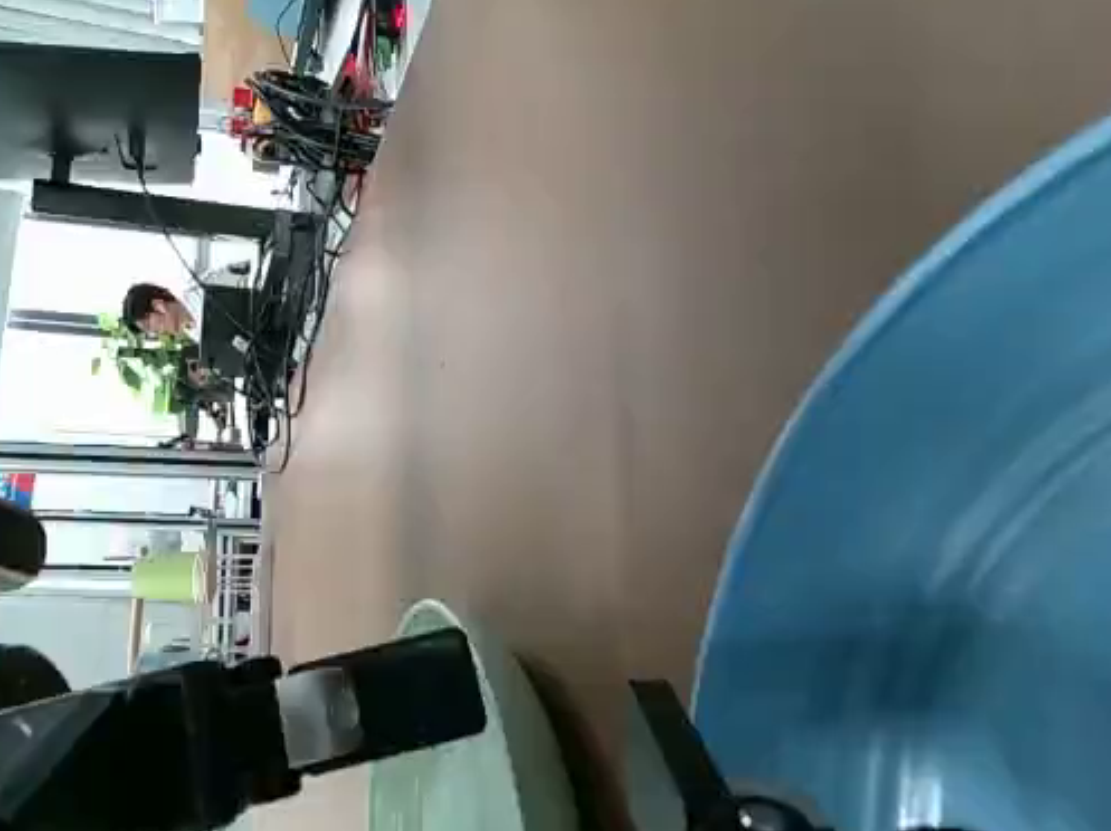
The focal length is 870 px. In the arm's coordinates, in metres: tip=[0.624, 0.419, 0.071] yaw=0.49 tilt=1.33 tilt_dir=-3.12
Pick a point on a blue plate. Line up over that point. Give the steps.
Blue plate: at (926, 651)
Spot straight below the gripper: (750, 687)
Gap right in the picture ≈ 0.050 m
Gap up in the picture ≈ 0.004 m
Picture right, in the arm's axes = (cos(yaw), sin(yaw)) = (cos(0.49), sin(0.49)) = (0.882, 0.471)
Picture up, in the arm's axes = (-sin(yaw), cos(yaw)) = (-0.471, 0.882)
Move = gap right × picture right + gap up × picture up = 0.050 × (0.882, 0.471) + 0.004 × (-0.471, 0.882) = (0.042, 0.027) m
Target = tip + move = (0.624, 0.419) + (0.042, 0.027) = (0.666, 0.446) m
Distance to move = √(0.042² + 0.027²) = 0.050 m
Lined up before moving (within 0.02 m)? 0.050 ≥ 0.02, so no
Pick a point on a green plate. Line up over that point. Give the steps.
Green plate: at (472, 818)
Spot straight below the gripper: (750, 687)
Gap right in the picture ≈ -0.178 m
Gap up in the picture ≈ -0.045 m
Picture right, in the arm's axes = (cos(yaw), sin(yaw)) = (cos(0.49), sin(0.49)) = (0.882, 0.471)
Picture up, in the arm's axes = (-sin(yaw), cos(yaw)) = (-0.471, 0.882)
Move = gap right × picture right + gap up × picture up = -0.178 × (0.882, 0.471) + (-0.045) × (-0.471, 0.882) = (-0.136, -0.124) m
Target = tip + move = (0.624, 0.419) + (-0.136, -0.124) = (0.488, 0.295) m
Distance to move = √((-0.136)² + (-0.124)²) = 0.184 m
Lined up before moving (within 0.02 m)? 0.184 ≥ 0.02, so no
